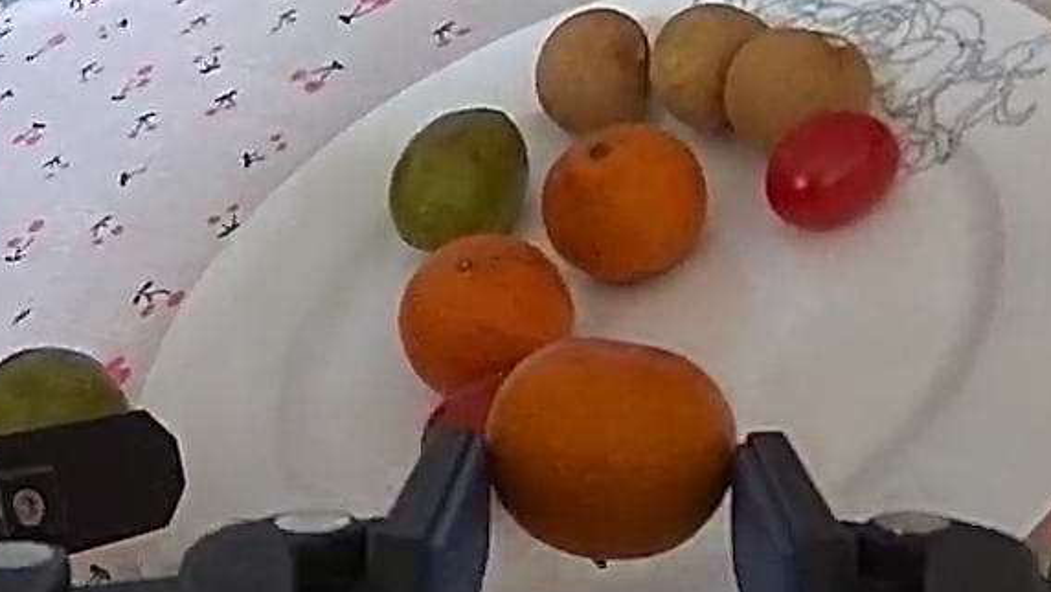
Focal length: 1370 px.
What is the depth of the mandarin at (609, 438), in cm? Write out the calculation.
Real span ≈ 2.2 cm
Edges: (586, 555), (629, 342)
Span in the image = √((629 - 586)² + (555 - 342)²) = 217 px
Distance = focal length × real span / span in the image = 1370 × 2.2 / 217 = 13.9 cm
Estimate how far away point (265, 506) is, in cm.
24.2
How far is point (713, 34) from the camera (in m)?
0.285
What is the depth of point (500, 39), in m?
0.377
